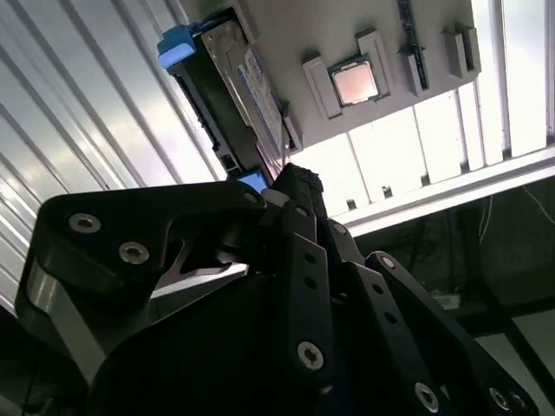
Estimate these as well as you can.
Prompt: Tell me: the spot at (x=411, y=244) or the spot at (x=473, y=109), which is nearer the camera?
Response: the spot at (x=473, y=109)

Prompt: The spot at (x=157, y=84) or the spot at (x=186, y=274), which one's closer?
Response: the spot at (x=186, y=274)

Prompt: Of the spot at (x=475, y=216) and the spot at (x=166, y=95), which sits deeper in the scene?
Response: the spot at (x=475, y=216)

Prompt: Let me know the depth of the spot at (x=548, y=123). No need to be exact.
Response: 324 millimetres

